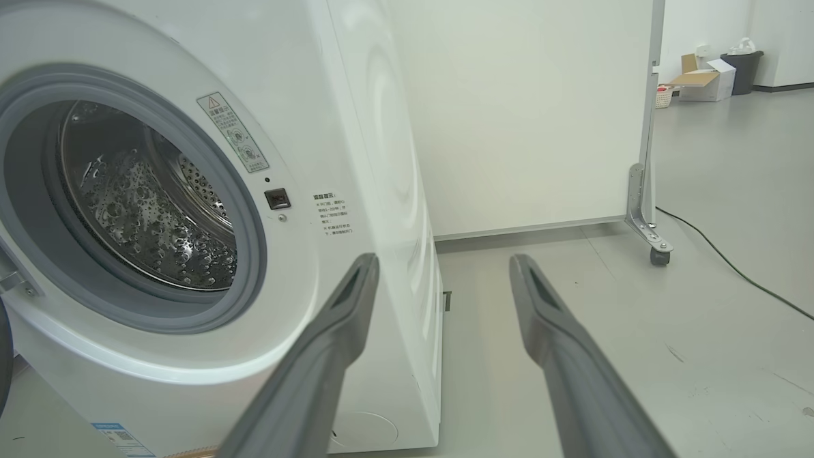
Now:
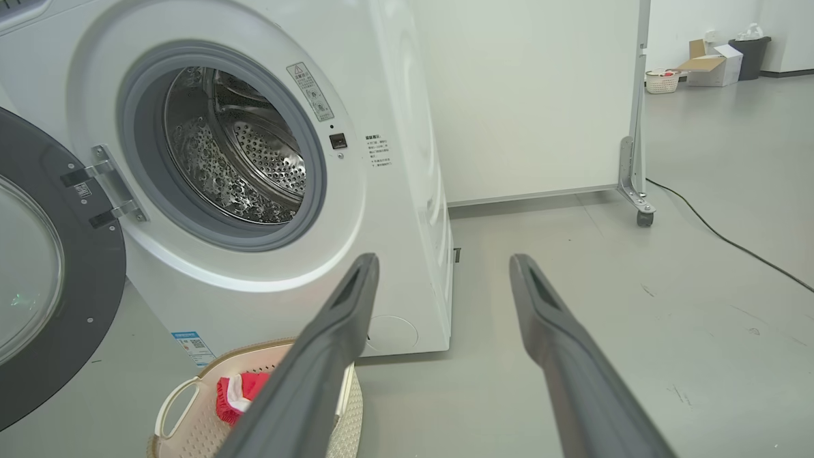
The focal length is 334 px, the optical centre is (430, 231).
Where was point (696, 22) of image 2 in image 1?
[689, 37]
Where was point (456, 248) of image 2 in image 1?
[445, 292]
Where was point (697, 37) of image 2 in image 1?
[689, 51]
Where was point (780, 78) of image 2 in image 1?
[774, 92]
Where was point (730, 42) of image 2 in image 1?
[722, 57]
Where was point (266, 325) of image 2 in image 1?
[203, 420]
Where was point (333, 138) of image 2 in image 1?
[270, 194]
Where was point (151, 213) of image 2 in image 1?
[45, 287]
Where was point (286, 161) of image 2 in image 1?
hidden
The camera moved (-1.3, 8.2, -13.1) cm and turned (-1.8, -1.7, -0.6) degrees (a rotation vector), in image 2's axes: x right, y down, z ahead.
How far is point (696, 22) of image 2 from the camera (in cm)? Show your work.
In image 1: (689, 37)
Lens distortion: too large to triangulate
Depth ≈ 231.3 cm
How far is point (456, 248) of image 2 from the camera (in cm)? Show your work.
In image 1: (445, 292)
Lens distortion: small
With the camera's turn undone = (445, 292) rotated by (1.8, 1.7, 0.6) degrees = (454, 282)
Disparity in y = 282 - 248 = 34 px
Pixels from centre = 282 - 231 = 51 px
Depth = (focal length * move down - pixels from centre * move ahead) / disparity = (334 * 8.2 - 51 * (-13.1)) / 34 = (2738.8 - (-668.1)) / 34 = 3406.9 / 34 = 100.2 cm
